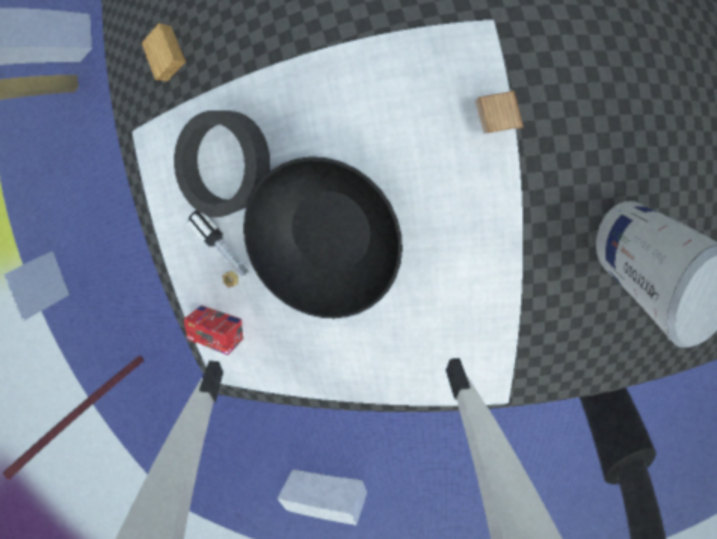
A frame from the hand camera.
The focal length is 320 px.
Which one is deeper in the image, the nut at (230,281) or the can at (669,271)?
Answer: the nut
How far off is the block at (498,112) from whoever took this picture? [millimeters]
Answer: 185 millimeters
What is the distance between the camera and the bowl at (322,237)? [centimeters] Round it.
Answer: 28 centimeters
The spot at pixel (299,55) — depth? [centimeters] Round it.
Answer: 22 centimeters
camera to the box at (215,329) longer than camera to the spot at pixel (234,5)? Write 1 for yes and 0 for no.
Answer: 1
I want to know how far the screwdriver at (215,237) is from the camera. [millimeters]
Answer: 294 millimeters
